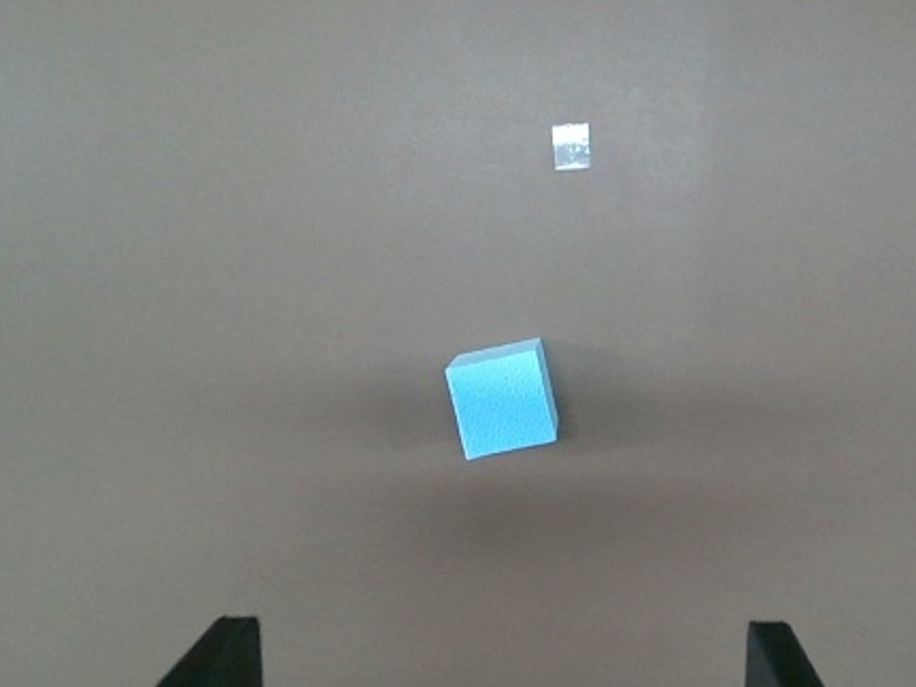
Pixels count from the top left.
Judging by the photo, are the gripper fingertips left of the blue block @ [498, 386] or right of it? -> right
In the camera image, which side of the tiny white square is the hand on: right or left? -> left
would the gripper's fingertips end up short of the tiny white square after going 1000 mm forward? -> nope
